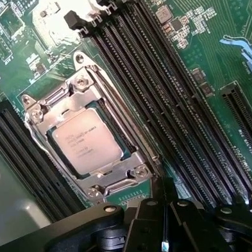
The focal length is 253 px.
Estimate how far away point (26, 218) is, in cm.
21.6
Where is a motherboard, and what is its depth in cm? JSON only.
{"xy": [206, 43], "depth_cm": 13.3}
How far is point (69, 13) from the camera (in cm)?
13.0
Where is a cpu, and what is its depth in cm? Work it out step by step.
Position in the image: (88, 140)
Opposite edges: (70, 118), (103, 166)
Apparent size = sqrt((103 - 70)**2 + (166 - 118)**2) = 58 px
Actual size ~ 4.0 cm
Distance = focal length * actual size / apparent size = 253 * 4.0 / 58 = 17.4 cm
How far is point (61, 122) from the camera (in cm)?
17.2
